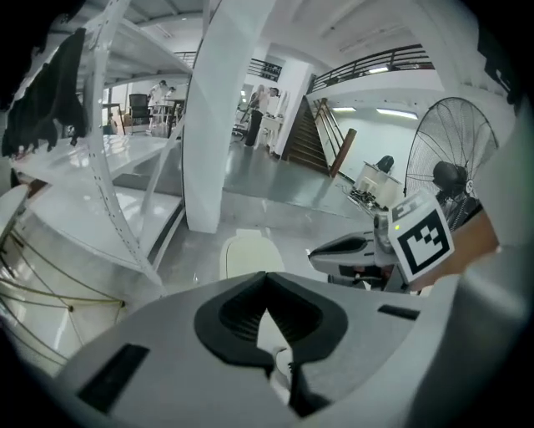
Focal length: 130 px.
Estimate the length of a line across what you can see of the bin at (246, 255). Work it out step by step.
Actual size ≈ 20.6 cm
Edges: (220, 255), (276, 247)
Apparent size = √((276 − 220)² + (255 − 247)²) = 57 px
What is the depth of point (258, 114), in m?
2.540
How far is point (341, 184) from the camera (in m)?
2.692
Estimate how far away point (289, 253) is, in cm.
97.3
